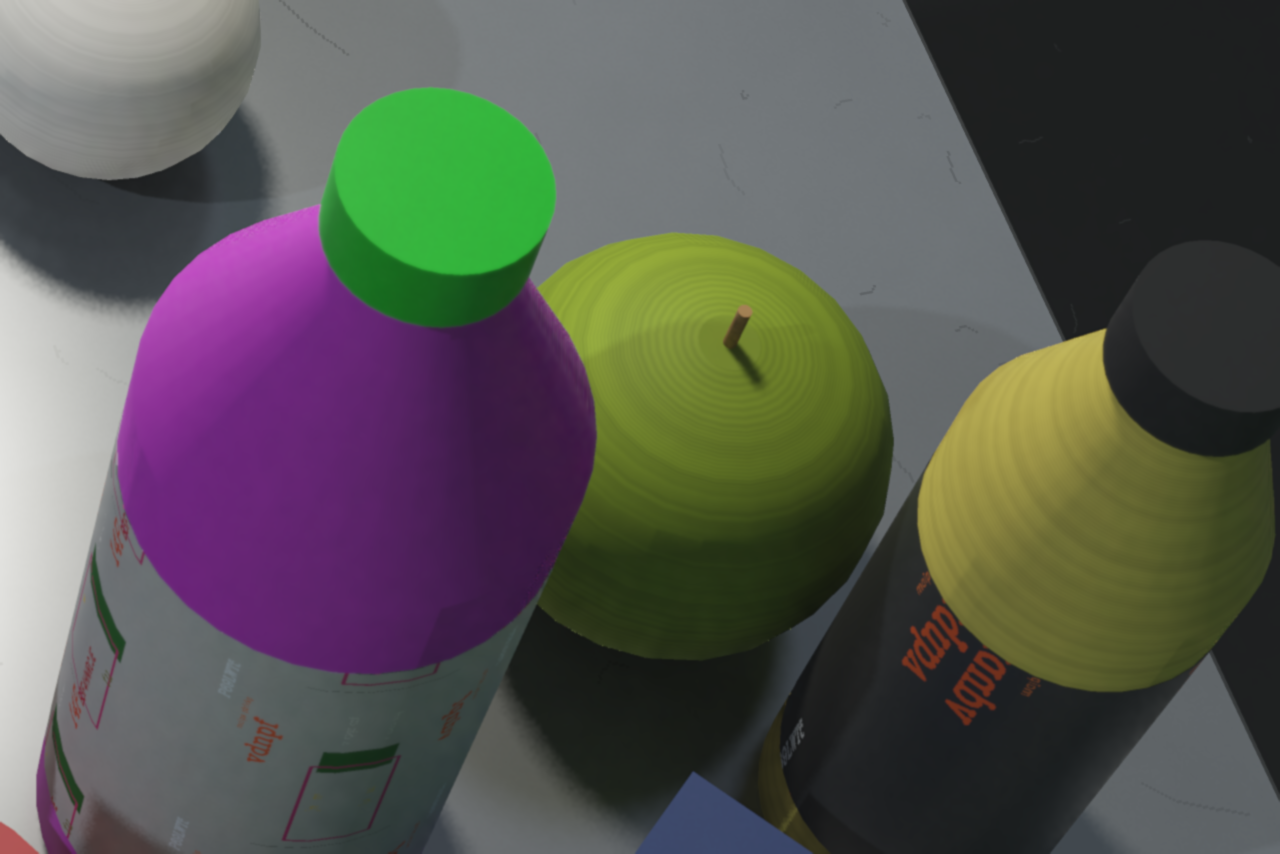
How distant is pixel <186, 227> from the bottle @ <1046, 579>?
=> 213 millimetres
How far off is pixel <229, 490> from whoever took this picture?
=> 526 millimetres
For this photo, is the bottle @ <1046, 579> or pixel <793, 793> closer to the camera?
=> The bottle @ <1046, 579>
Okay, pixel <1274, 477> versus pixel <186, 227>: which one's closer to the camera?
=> Pixel <186, 227>
